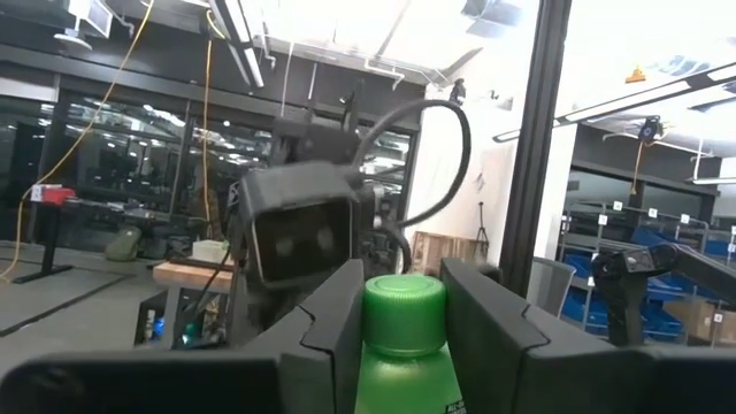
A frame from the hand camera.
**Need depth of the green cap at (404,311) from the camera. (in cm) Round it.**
9 centimetres.

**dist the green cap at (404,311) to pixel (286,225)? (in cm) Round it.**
9 centimetres.

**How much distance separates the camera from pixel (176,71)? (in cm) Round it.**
411 centimetres.

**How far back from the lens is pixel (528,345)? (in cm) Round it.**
6 centimetres.

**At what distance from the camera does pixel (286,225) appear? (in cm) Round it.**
16 centimetres.

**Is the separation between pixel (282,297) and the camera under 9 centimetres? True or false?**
False.

